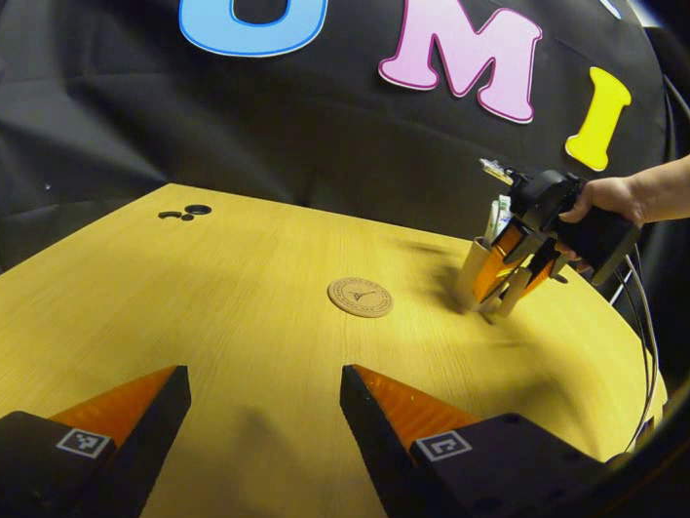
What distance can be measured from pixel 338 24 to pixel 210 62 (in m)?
0.254

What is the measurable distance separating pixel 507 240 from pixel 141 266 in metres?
0.462

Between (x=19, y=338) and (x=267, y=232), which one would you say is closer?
(x=19, y=338)

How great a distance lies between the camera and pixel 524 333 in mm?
413

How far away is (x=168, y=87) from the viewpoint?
438 mm

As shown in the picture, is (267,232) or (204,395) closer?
(204,395)

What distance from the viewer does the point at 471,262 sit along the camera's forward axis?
439mm

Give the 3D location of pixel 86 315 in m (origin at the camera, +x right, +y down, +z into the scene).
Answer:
(-0.248, 0.072, 0.225)

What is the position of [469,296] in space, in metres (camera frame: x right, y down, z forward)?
(0.187, 0.063, 0.437)

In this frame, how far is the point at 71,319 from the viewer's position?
21.2 cm

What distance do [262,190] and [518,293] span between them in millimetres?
523

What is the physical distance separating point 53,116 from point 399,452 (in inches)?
30.12

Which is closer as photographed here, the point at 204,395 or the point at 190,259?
the point at 204,395

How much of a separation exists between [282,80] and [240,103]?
95 millimetres

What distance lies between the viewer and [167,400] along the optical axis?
10.4 centimetres

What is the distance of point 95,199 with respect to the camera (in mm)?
497

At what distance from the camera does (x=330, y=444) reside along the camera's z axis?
7.83 inches

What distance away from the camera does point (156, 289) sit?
30.0 centimetres

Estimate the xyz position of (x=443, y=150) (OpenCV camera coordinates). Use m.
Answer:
(0.213, -0.240, 0.584)

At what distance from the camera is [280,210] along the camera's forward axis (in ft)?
1.975

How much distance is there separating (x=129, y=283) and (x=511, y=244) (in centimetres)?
46.2
